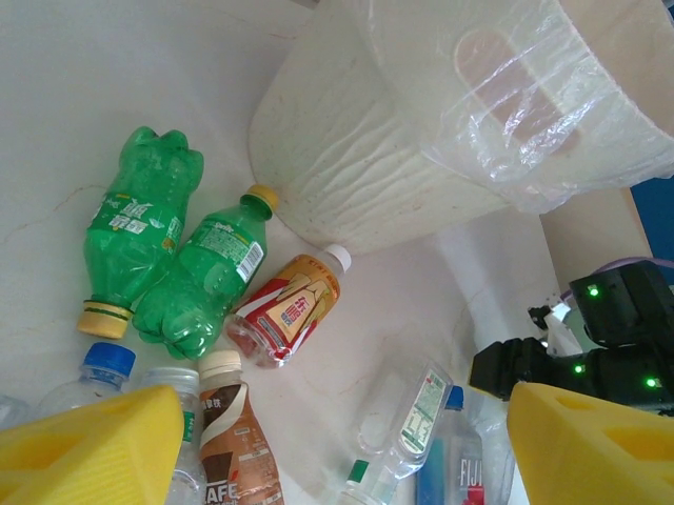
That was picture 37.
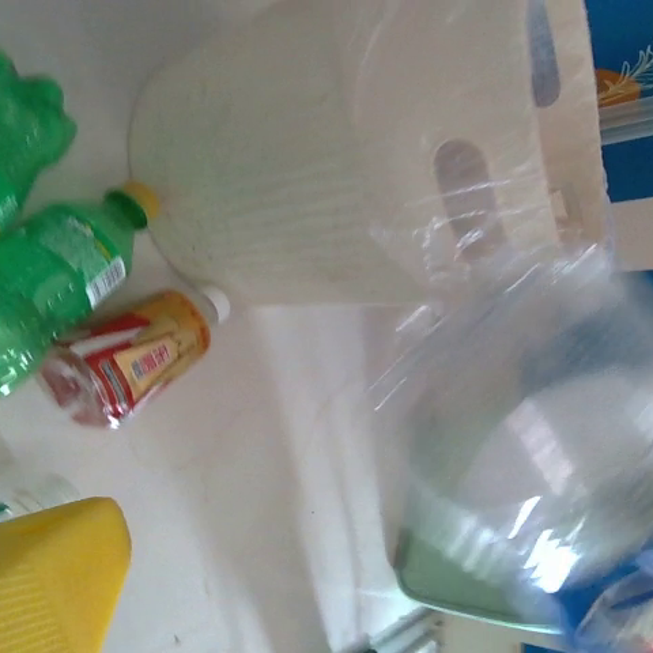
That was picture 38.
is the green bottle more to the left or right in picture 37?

left

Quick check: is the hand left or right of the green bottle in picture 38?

right

